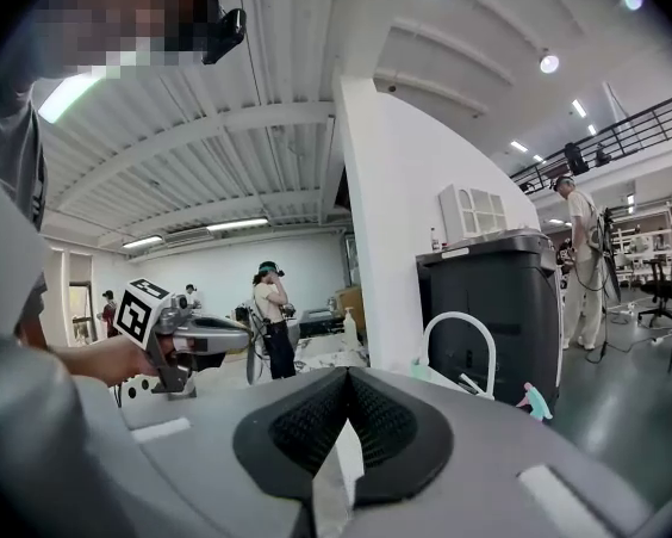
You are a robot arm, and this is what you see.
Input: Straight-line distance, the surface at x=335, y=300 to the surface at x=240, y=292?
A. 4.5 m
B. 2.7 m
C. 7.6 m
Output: B
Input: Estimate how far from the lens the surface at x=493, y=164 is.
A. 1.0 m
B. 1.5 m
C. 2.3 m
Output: C
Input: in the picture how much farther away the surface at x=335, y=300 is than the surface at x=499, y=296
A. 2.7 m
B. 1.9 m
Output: B
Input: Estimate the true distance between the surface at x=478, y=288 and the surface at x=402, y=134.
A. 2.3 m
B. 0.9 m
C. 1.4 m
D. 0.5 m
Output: A
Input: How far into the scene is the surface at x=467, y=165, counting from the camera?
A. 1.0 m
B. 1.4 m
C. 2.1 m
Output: C
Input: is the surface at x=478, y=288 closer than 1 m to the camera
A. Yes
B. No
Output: A
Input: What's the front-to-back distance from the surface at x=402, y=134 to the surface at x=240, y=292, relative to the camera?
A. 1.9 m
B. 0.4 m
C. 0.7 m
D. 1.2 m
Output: A
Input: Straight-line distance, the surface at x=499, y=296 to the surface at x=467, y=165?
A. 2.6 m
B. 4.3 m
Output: A
